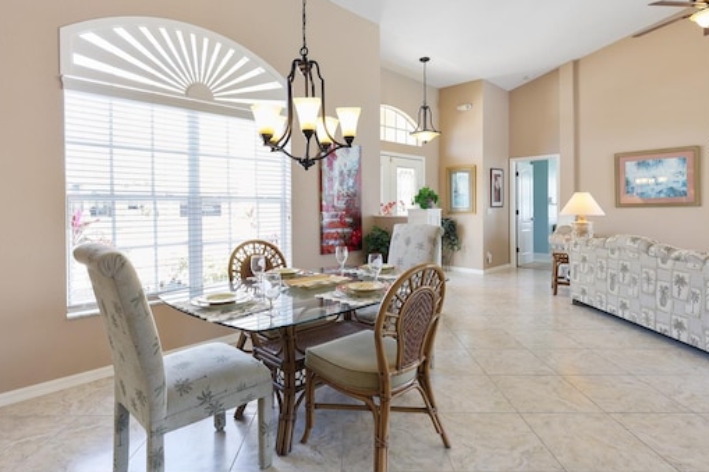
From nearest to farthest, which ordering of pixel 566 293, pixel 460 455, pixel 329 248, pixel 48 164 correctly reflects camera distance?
1. pixel 460 455
2. pixel 48 164
3. pixel 329 248
4. pixel 566 293

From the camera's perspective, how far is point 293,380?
209 cm

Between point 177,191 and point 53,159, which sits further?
point 177,191

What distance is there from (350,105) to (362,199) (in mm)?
1084

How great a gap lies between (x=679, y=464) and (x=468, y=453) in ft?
3.13

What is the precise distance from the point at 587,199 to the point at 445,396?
13.8ft

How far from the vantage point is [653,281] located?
370 centimetres

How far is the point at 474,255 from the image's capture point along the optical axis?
733 centimetres

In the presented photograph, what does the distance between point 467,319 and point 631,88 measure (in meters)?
4.79

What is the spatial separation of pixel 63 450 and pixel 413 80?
274 inches

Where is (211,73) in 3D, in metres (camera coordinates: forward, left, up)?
(3.37, 1.22, 1.38)

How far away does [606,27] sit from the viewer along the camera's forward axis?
5654mm

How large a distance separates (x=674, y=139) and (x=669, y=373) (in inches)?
179

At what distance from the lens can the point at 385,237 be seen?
4720 mm

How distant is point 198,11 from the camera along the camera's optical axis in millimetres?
3251

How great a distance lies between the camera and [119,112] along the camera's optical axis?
113 inches

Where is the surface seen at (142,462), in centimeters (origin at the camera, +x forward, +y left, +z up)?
(192, 101, -108)

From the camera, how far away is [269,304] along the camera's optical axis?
80.5 inches

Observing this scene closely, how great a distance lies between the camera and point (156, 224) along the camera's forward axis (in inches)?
123

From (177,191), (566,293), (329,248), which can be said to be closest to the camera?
(177,191)

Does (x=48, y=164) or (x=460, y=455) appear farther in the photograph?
(x=48, y=164)

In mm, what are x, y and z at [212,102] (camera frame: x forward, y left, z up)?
(3383, 1210, 1138)
